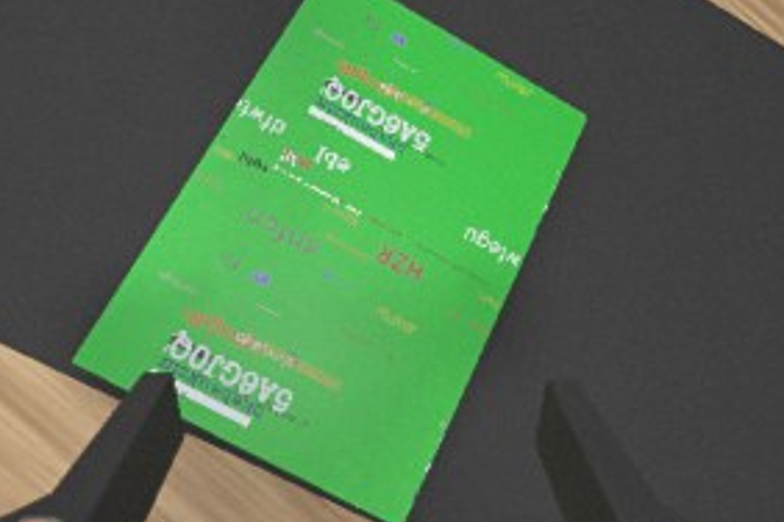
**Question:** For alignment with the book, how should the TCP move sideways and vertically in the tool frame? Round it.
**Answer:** Shift 1 centimeter left and 0 centimeters up.

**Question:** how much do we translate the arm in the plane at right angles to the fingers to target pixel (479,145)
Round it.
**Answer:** Roughly 5 centimeters right and 4 centimeters up.

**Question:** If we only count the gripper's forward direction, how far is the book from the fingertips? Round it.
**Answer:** 10 centimeters from the fingertips.

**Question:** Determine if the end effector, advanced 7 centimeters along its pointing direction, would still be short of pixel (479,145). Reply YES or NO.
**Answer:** YES.

